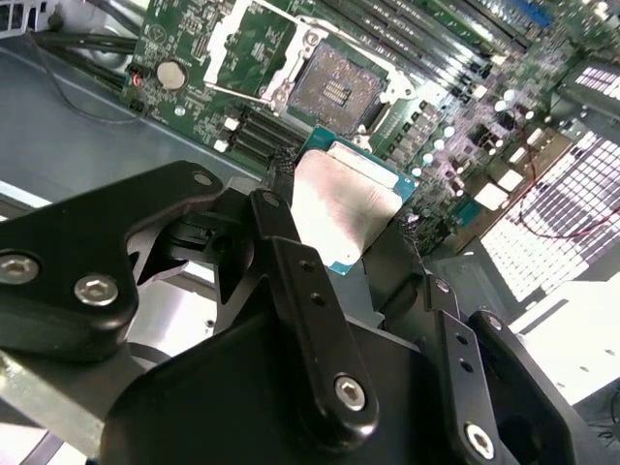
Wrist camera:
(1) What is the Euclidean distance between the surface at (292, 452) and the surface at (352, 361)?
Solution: I get 0.018 m.
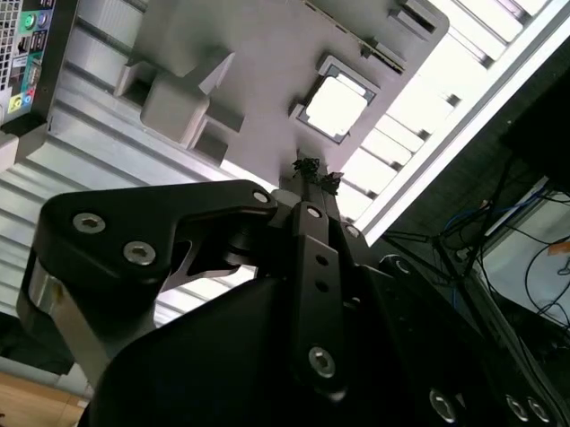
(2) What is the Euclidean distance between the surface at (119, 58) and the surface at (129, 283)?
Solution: I get 0.308 m.
